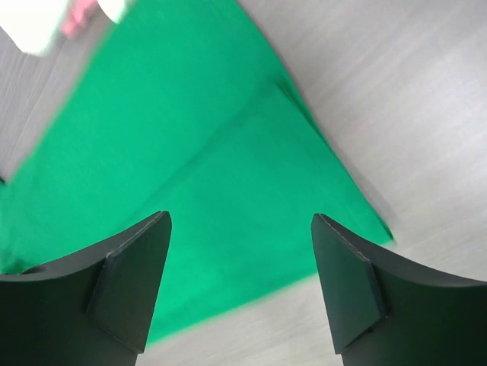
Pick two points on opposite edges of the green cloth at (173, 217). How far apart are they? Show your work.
Physical size ≈ 28.7 cm
Edges: (84, 78), (231, 308)
Size in pixels = √((231 - 84)² + (308 - 78)²) = 273 px
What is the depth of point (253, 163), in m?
0.264
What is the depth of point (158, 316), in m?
0.382
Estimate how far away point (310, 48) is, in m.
0.218
